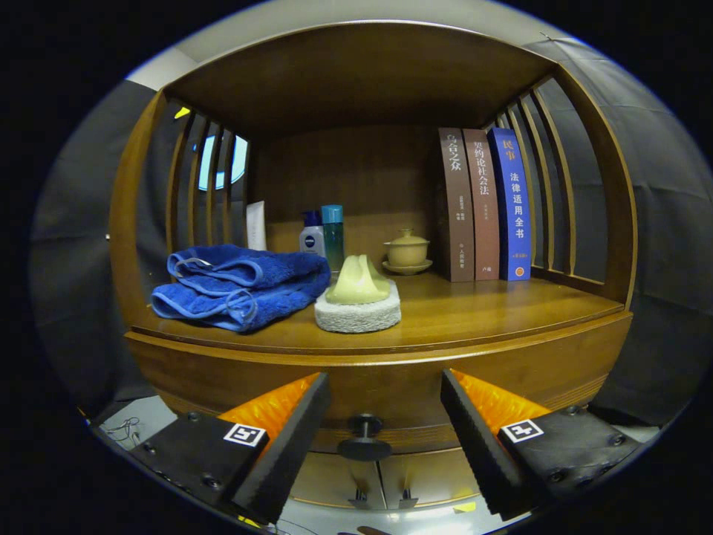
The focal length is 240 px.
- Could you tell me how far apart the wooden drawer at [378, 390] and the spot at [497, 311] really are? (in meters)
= 0.136
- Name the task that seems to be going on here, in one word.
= Tidying
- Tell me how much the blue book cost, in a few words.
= Can't tell from the photo
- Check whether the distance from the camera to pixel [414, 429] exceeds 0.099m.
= yes
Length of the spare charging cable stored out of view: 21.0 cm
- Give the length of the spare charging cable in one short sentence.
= The spare charging cable is 21.0 cm long.
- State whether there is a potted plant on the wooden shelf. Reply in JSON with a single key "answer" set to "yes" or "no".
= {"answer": "no"}
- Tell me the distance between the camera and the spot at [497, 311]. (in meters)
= 0.193
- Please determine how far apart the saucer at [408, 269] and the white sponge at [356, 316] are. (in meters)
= 0.236
